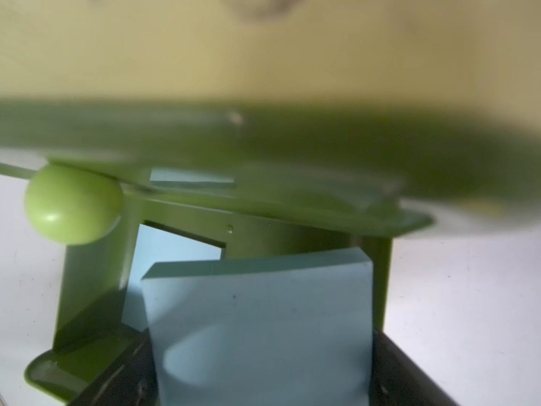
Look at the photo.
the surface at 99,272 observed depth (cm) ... 18
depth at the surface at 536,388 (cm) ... 19
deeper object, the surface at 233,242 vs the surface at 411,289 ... surface at 411,289
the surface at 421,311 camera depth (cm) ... 21
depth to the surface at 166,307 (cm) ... 7
